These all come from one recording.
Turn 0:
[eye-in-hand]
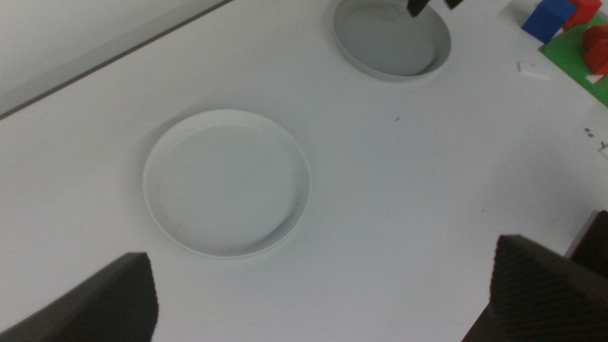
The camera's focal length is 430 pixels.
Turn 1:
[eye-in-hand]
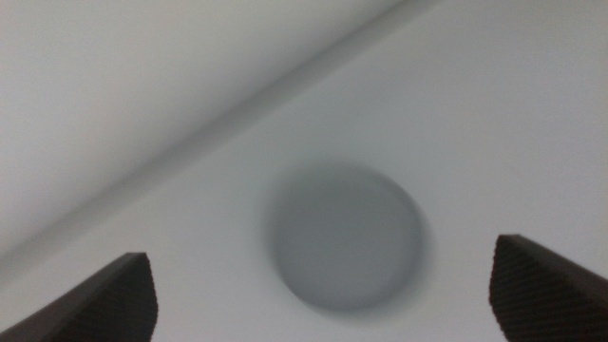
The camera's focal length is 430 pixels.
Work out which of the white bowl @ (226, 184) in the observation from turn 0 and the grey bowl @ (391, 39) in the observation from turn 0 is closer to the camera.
the white bowl
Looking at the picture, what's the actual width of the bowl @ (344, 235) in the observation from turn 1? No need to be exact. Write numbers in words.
eight inches
